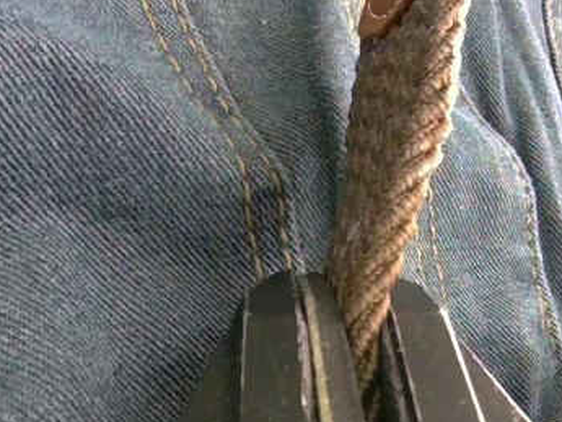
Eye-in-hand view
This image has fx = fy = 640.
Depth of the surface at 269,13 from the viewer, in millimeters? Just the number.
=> 134
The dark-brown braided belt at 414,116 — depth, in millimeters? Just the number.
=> 73
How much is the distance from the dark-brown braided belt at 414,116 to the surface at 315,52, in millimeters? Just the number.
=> 66
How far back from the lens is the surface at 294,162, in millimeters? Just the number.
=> 119
